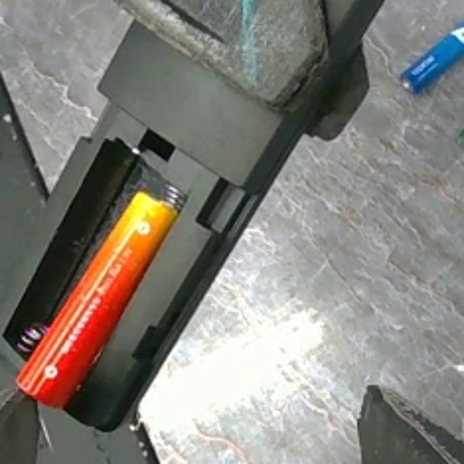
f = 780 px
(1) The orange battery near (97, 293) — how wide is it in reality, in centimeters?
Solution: For the orange battery near (97, 293), the width is 1.0 centimeters.
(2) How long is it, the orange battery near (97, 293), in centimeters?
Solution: End to end, the orange battery near (97, 293) spans about 4.3 centimeters.
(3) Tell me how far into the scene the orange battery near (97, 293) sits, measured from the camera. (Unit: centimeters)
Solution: The range from the camera to the orange battery near (97, 293) is 14.1 centimeters.
